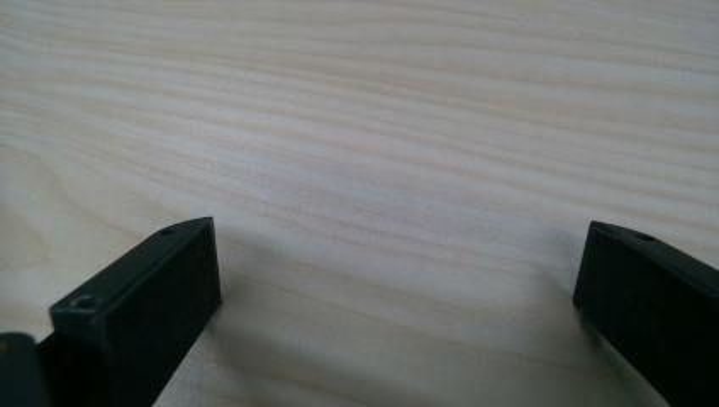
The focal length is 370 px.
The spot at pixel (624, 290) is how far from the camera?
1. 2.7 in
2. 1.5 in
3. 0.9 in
1.

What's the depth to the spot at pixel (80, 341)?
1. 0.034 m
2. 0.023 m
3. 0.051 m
3.

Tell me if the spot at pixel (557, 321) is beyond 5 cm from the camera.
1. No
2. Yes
2.

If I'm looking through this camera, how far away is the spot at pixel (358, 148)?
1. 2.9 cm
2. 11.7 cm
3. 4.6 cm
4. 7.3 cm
2.

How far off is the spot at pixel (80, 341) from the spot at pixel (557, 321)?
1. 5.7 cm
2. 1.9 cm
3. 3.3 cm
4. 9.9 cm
4.

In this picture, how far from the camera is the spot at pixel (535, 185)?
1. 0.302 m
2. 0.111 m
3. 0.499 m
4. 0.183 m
2.

